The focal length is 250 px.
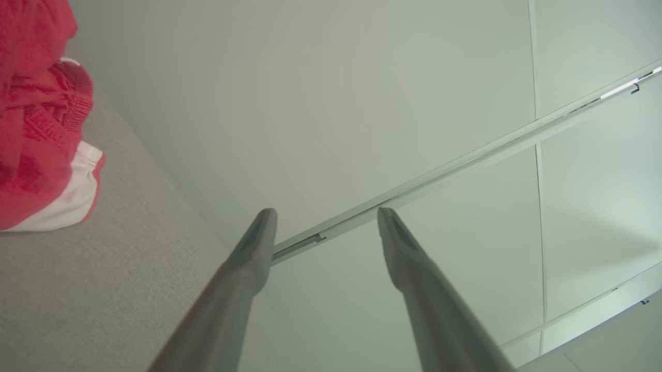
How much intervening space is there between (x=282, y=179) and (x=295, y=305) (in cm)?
47.2

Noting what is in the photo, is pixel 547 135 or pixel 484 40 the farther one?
pixel 547 135

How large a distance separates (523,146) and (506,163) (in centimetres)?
6.9

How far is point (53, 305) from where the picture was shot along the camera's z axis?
0.528ft

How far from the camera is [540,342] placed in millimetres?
1200

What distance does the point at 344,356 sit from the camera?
1.02 meters

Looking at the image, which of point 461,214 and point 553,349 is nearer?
point 461,214

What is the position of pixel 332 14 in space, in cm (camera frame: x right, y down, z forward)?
(0.3, -40.8, 55.7)

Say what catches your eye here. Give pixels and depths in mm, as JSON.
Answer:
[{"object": "pale wall", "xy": [331, 103], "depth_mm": 637}]

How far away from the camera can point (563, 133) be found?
77.9 centimetres

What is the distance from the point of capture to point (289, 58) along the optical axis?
22.69 inches

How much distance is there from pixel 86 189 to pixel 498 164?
949 mm

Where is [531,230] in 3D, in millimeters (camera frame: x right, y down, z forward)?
(742, 125, 924)

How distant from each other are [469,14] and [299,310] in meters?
1.01

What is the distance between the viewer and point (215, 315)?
63mm

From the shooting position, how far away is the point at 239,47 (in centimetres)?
54.8

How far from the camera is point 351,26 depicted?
1.883 feet

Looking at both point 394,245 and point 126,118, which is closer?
point 394,245
